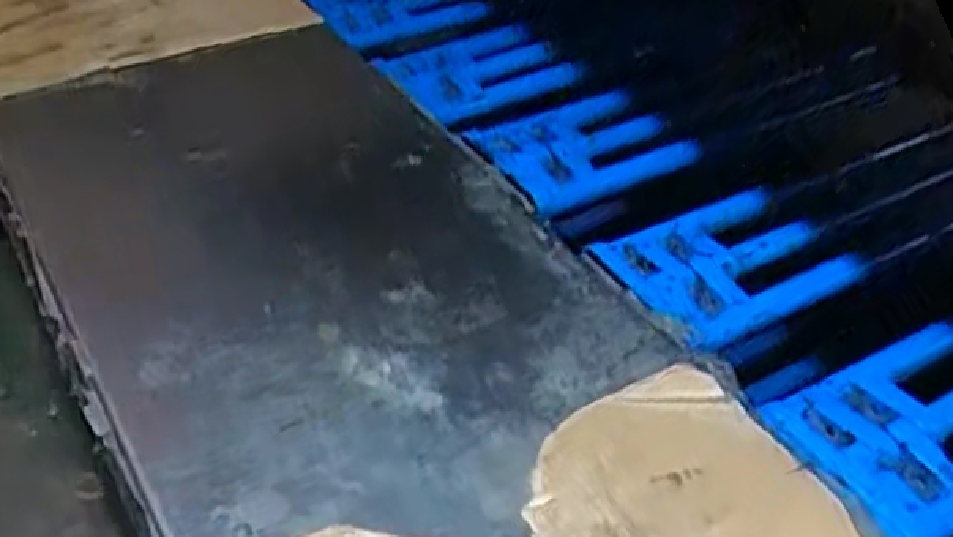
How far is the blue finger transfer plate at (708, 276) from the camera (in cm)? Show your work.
Edge pixels: (588, 248), (866, 267)
Actual span ≈ 16.3 cm
Span in the image = √((866 - 588)² + (267 - 248)²) = 279 px
Focal length ≈ 970 px
Depth = focal length · actual span / span in the image = 970 · 16.3 / 279 = 56.7 cm
